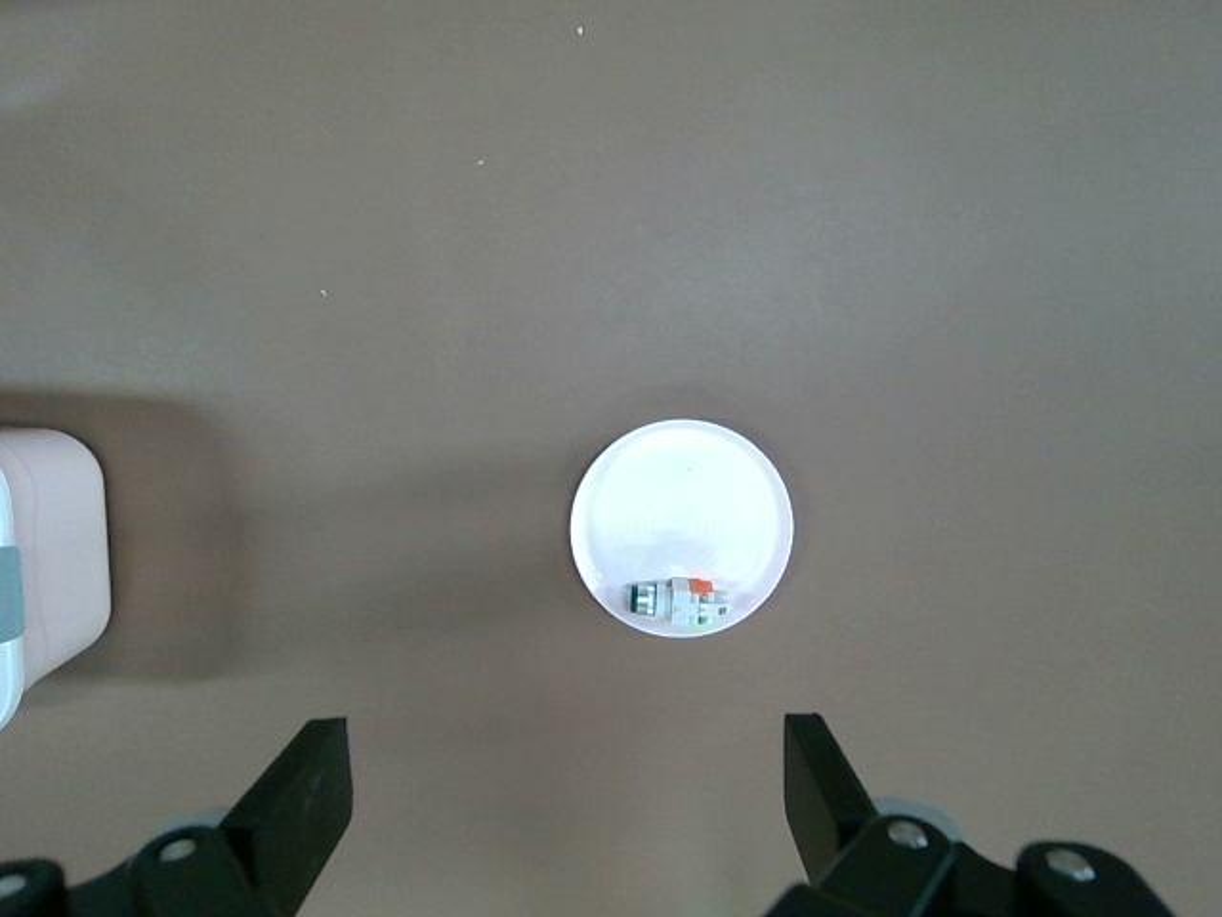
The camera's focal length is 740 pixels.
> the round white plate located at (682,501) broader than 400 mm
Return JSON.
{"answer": false}
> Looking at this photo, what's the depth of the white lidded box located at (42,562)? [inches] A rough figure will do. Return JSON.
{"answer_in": 21}
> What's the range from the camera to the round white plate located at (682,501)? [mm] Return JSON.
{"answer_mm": 624}
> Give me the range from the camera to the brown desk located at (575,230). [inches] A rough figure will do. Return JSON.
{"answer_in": 24}
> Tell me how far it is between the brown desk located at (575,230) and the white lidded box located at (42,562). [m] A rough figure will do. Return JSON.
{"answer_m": 0.47}
